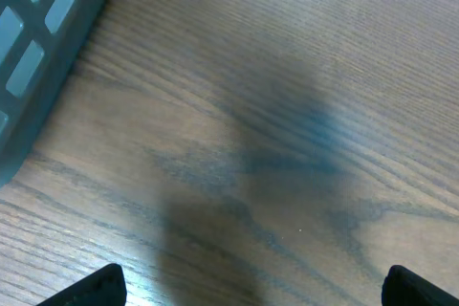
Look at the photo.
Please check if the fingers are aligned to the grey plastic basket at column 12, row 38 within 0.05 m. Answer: No
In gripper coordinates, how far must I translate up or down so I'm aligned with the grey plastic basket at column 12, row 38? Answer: Shift 0.066 m up.
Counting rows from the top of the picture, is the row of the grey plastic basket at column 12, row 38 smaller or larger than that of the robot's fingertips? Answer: The row number is smaller for the grey plastic basket at column 12, row 38.
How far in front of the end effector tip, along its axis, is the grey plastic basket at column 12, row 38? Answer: Around 0.072 m forward.
